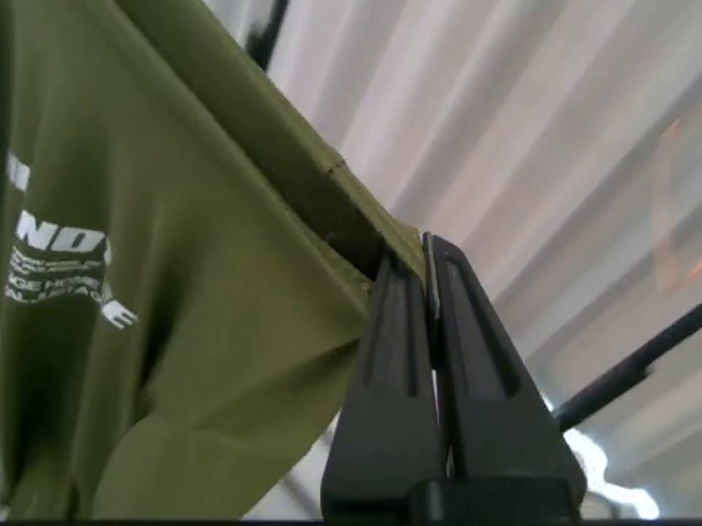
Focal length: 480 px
From this vantage point, how far off is the spot at (653, 25)? Measure in m. Roughly is fine.
1.0
How far do you reckon the spot at (623, 114) is from the spot at (464, 148)? Measure in m. Roughly is fine.
0.4
I'm trying to tell which is farther from the camera, the spot at (464, 148) or the spot at (664, 246).
spot at (464, 148)
Which is farther away in this picture, the spot at (658, 478) or the spot at (623, 114)?
spot at (658, 478)
distance from camera to the spot at (614, 504)? Measure in m. Roughly is fine.
1.4
Tell me the distance from the camera to the spot at (499, 94). Measure in m. Roughly is fine.
1.2
